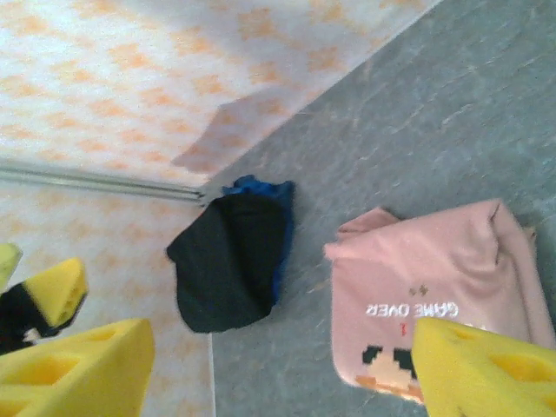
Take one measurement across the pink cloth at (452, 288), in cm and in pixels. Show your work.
Real size: about 23.4 cm
Edge pixels: (332, 317), (535, 269)
Size in the image = sqrt((535 - 332)^2 + (317 - 269)^2) = 209 px
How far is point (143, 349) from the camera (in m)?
0.09
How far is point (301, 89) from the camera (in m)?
0.59
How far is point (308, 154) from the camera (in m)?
0.58
